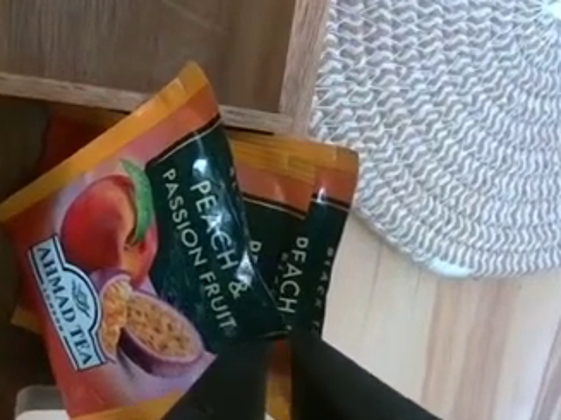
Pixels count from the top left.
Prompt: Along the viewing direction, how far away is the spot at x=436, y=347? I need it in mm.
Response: About 230mm.

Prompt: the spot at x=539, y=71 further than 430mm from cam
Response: No.

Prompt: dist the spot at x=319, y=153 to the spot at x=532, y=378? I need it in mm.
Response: About 191mm.

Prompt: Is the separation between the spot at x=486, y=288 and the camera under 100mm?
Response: No.

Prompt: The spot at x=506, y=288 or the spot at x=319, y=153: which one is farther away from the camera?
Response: The spot at x=506, y=288.

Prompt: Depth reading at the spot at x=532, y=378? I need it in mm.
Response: About 256mm.

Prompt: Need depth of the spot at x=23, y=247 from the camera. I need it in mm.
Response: About 123mm.

